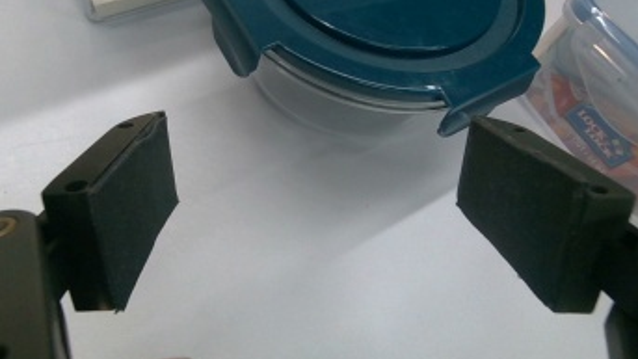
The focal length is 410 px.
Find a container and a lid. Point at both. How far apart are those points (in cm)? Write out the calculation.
Container: at (607, 92), depth ≈ 19.0 cm
Lid: at (398, 8), depth ≈ 16.8 cm
Offset in the image plane ≈ 11.0 cm
Depth offset = 19.0 - 16.8 = 2.2 cm
Total distance = √(offset in the image plane² + depth offset²) = √(11.0² + 2.2²) = 11.2 cm
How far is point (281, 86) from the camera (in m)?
0.19
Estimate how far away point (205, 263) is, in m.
0.18
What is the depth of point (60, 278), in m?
0.07
